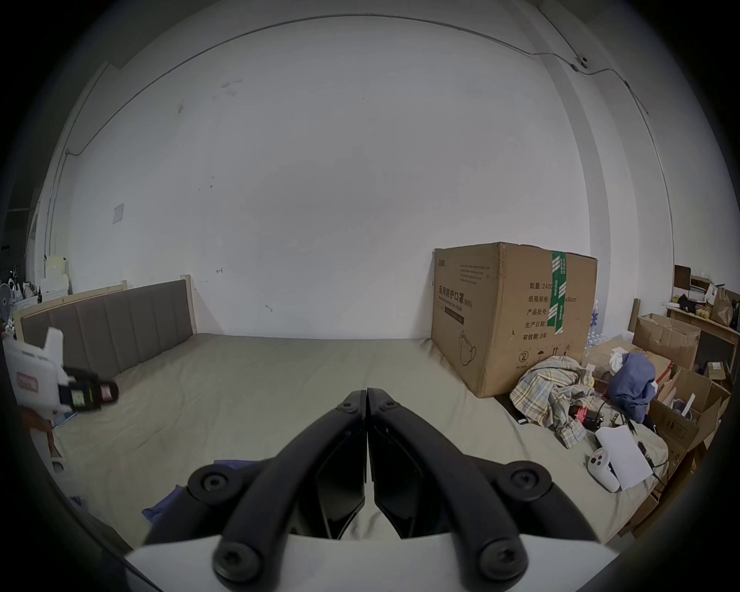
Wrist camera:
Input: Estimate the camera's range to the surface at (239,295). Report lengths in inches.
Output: approximately 45.4 inches
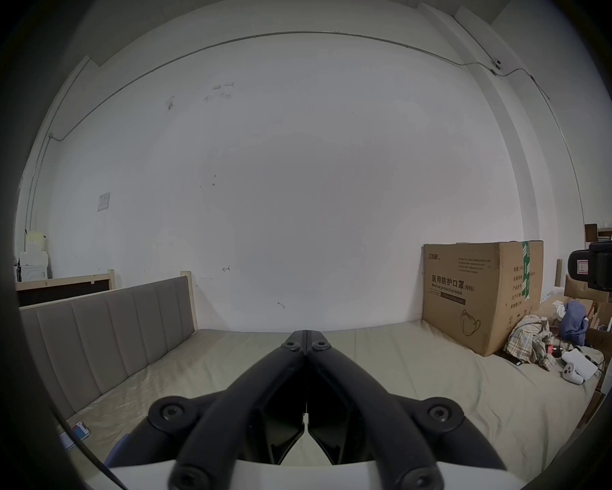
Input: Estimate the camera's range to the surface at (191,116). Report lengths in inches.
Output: approximately 45.8 inches
